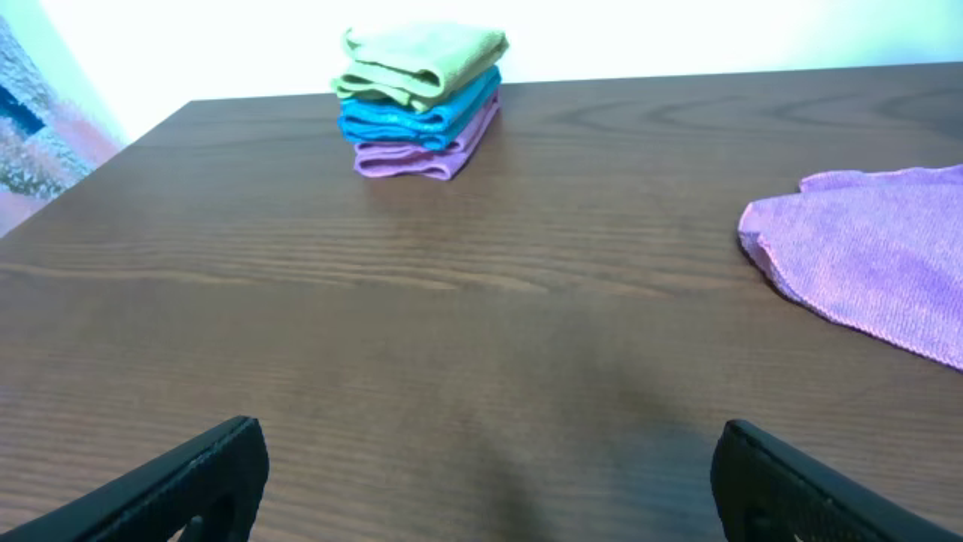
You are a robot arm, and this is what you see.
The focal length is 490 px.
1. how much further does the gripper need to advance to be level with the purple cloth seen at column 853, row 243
0.209 m ahead.
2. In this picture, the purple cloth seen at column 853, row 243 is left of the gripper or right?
Right!
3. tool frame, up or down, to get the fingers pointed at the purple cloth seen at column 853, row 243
Move down.
